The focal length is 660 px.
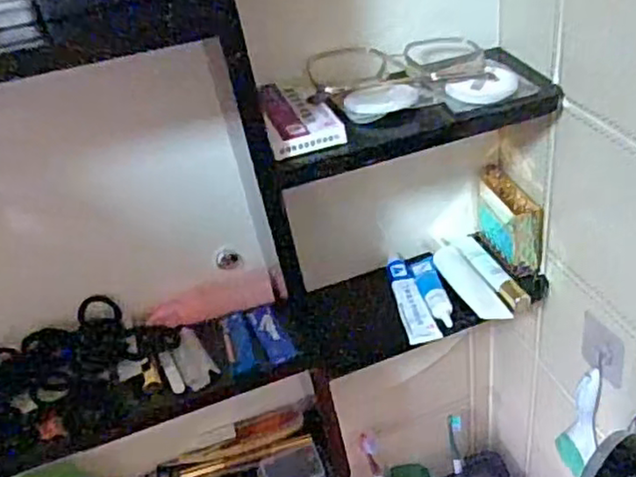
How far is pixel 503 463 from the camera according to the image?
0.847 meters

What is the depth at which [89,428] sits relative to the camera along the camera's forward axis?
1.761 ft

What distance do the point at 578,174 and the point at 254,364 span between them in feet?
1.009

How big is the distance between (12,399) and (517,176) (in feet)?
1.522

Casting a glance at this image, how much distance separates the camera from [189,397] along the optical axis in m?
0.541

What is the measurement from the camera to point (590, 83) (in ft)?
1.570

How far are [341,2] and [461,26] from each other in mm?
105

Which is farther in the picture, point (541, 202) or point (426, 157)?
point (426, 157)

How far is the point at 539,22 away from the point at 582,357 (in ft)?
0.988

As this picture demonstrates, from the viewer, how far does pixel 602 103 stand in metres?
0.473

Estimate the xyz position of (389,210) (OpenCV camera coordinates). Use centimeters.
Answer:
(7.7, -2.8, 68.4)

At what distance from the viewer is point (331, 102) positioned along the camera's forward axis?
0.505 meters

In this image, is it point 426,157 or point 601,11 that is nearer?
point 601,11

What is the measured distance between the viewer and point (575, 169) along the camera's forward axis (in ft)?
1.700

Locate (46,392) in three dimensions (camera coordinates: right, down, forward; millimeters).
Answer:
(-208, 124, 556)

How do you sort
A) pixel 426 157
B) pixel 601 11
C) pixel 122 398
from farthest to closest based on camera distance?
pixel 426 157, pixel 122 398, pixel 601 11

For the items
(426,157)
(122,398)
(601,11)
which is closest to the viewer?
(601,11)

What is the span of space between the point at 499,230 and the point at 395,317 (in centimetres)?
13.7

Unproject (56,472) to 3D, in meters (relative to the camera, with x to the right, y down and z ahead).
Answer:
(-0.249, 0.231, 0.679)

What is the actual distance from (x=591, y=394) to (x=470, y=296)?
14.6 centimetres

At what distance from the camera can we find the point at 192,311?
602 mm

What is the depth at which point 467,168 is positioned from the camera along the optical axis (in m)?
0.657
